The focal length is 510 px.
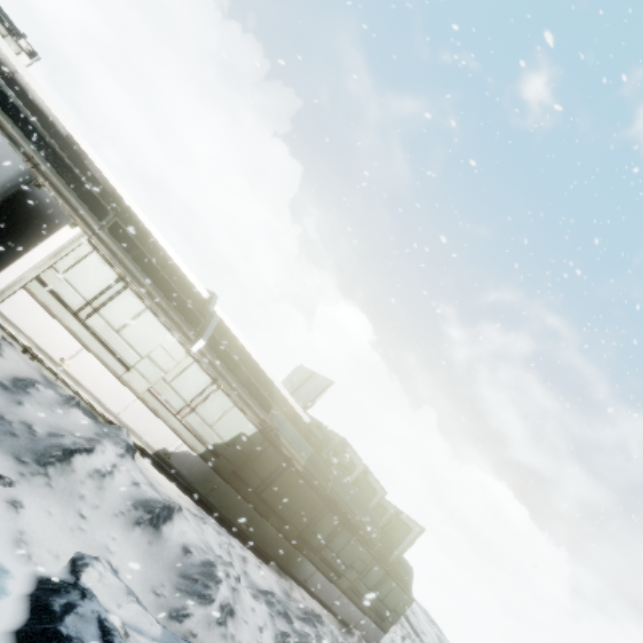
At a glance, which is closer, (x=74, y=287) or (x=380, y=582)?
(x=74, y=287)

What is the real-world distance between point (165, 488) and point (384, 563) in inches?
403

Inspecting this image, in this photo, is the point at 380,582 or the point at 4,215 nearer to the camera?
the point at 4,215

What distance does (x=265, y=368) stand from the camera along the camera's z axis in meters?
18.8

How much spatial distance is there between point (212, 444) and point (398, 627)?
25.8 m

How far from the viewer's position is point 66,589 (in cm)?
638

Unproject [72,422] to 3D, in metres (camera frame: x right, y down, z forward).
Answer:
(-5.03, 2.14, 10.70)

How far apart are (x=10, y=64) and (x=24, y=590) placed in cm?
1294

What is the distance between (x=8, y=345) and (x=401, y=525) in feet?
51.8

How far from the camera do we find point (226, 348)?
627 inches

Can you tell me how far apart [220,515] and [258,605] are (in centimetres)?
459

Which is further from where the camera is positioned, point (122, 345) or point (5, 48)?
point (5, 48)

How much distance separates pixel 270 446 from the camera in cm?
1577

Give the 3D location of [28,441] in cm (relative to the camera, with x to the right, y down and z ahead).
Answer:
(-500, 213, 902)

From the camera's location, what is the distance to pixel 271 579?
15421 mm

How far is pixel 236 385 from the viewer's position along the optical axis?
1562cm

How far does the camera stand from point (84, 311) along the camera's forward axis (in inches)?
510

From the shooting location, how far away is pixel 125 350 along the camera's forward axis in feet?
44.3

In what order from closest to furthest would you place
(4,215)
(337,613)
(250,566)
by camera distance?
(4,215)
(250,566)
(337,613)

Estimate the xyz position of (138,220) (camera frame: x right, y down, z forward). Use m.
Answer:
(-5.23, -2.77, 15.95)

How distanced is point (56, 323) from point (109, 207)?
385 centimetres

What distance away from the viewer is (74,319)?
1288cm

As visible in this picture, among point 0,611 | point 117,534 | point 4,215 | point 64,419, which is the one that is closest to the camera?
point 0,611
